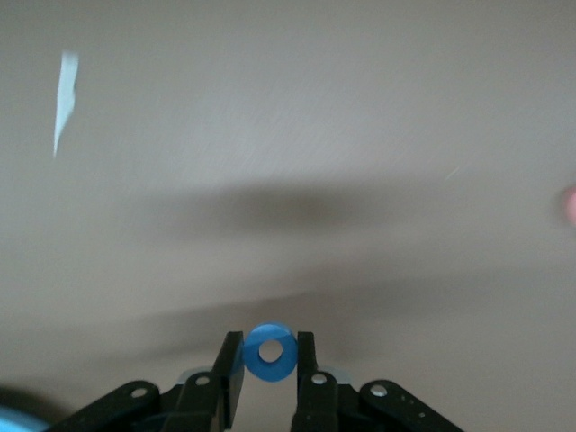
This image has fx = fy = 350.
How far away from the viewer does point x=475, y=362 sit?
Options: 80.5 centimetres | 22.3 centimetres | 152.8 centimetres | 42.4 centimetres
22.3 centimetres
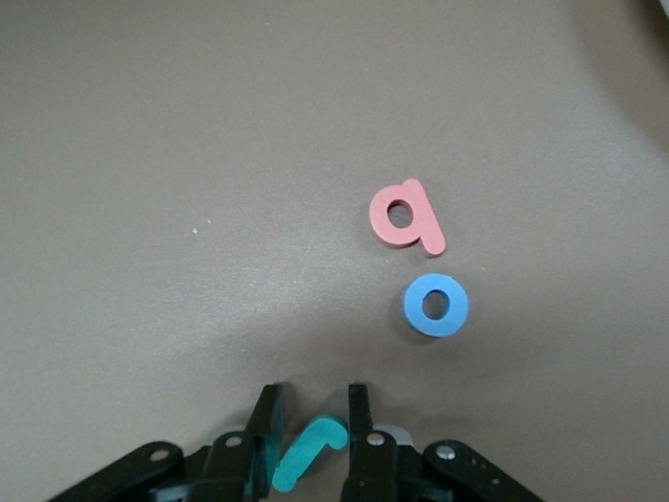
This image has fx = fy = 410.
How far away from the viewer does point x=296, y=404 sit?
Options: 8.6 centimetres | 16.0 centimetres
16.0 centimetres
